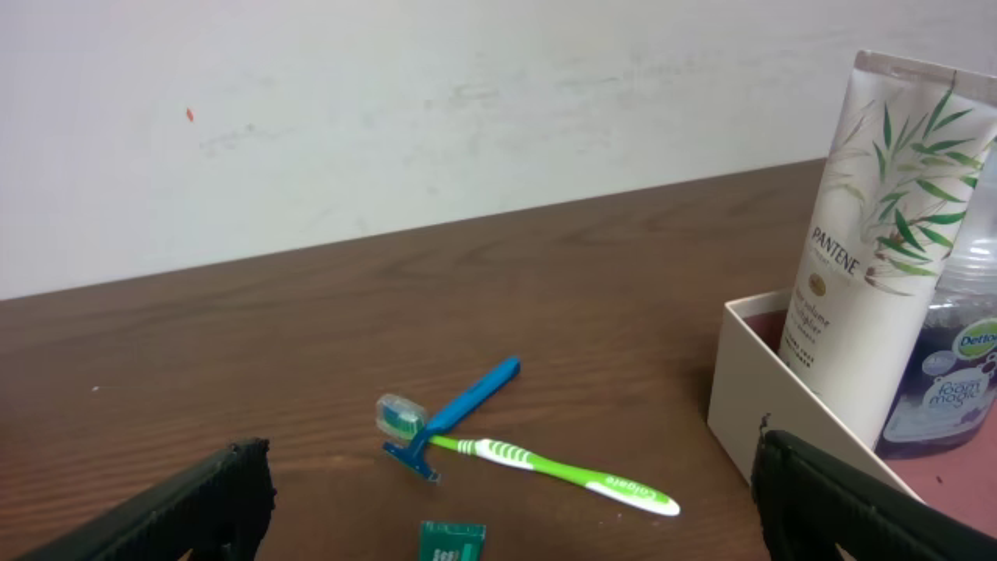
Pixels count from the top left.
Q: If two balls were rolled at equal speed straight from the camera, one to the green toothbrush at [399, 413] and one to the white Pantene tube at [915, 133], which object would be hit first, the green toothbrush at [399, 413] or the white Pantene tube at [915, 133]?
A: The white Pantene tube.
Q: If the gripper were directly over the blue plastic razor at [472, 398] but should be over the white Pantene tube at [915, 133], which way should it shift to correct the error, left or right?
A: Right.
Q: If the camera focused exactly on the white Pantene tube at [915, 133], would the blue plastic razor at [472, 398] be blurred because it lies behind the focus or in front of the focus?
A: Behind the focus.
Q: After the white Pantene tube at [915, 133] and the blue plastic razor at [472, 398] trade places, the blue plastic razor at [472, 398] ends up on which side of where it started in the image, left or right?
A: Right.
Q: In the unaltered camera image, is the green toothbrush at [399, 413] to the left or right of the gripper?
A: Left.
